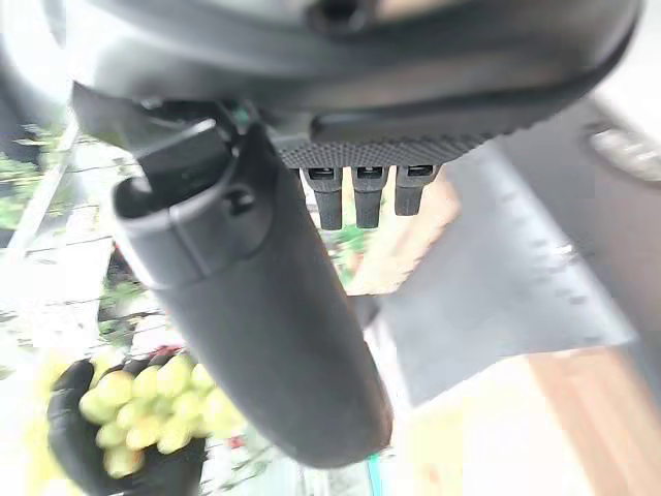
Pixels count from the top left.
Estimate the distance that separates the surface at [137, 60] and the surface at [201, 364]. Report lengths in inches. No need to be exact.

2

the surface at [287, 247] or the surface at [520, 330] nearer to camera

surface at [287, 247]

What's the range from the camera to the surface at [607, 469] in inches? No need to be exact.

11

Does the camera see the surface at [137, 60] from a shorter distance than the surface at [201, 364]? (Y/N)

Y

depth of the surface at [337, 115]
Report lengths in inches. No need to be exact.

2

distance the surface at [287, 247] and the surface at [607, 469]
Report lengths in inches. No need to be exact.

15

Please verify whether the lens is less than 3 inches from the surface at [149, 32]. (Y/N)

Y

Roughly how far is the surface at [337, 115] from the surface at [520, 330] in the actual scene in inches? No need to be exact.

21

